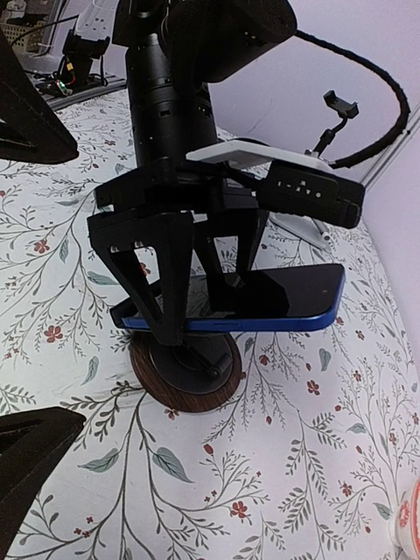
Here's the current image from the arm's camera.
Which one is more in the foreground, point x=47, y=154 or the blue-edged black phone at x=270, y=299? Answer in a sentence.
Of the blue-edged black phone at x=270, y=299 and point x=47, y=154, the one nearer the lens is point x=47, y=154.
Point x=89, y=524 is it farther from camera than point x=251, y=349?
No.
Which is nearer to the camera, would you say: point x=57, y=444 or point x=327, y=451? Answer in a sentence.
The nearer to the camera, of point x=57, y=444 and point x=327, y=451, is point x=57, y=444.
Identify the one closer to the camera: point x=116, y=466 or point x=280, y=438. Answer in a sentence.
Of the two, point x=116, y=466 and point x=280, y=438, the one nearest the camera is point x=116, y=466.
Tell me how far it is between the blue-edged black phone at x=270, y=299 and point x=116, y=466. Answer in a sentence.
distance from the blue-edged black phone at x=270, y=299 to point x=116, y=466 is roughly 14.0 centimeters
